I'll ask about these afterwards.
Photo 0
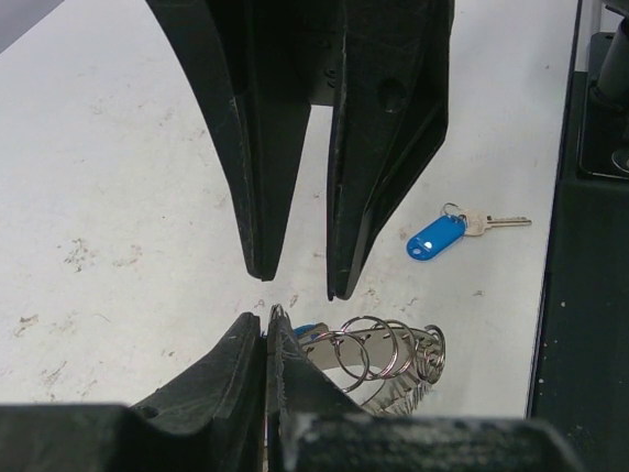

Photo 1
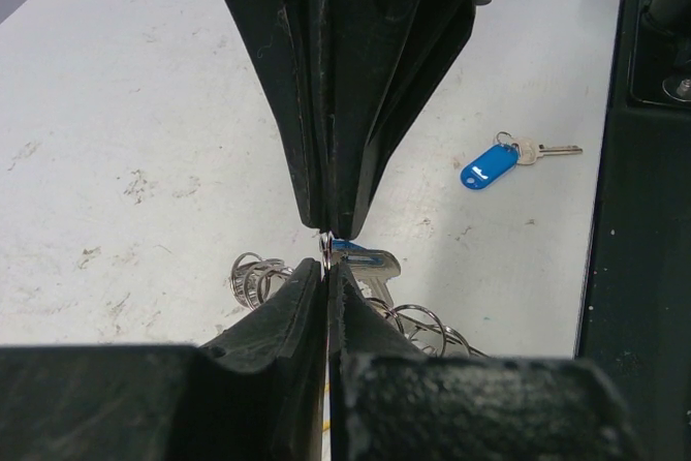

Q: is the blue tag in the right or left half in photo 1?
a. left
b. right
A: b
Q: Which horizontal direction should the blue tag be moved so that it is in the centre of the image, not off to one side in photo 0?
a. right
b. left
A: b
